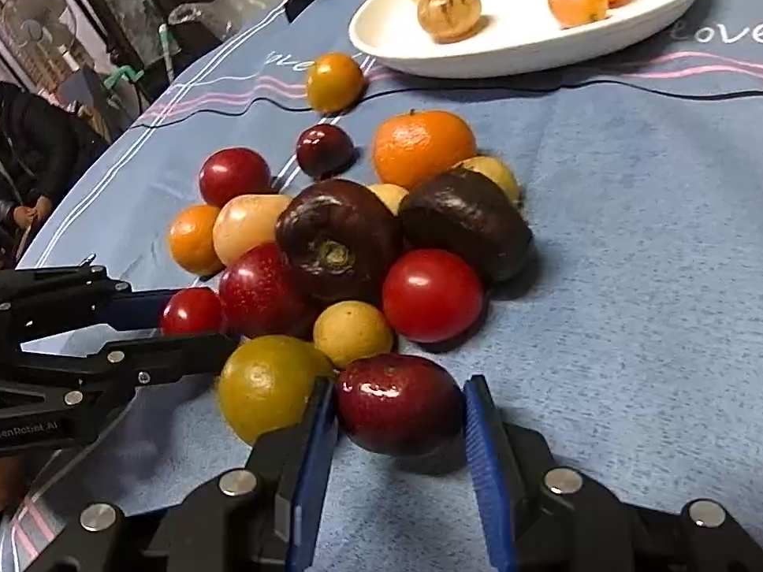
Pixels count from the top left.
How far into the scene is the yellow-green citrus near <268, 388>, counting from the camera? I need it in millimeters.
Looks like 133 millimeters.
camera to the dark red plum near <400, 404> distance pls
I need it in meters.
0.106 meters.
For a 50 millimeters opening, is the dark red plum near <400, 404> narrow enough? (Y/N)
Y
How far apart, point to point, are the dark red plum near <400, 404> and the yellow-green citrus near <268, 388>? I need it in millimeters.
It's about 47 millimeters.
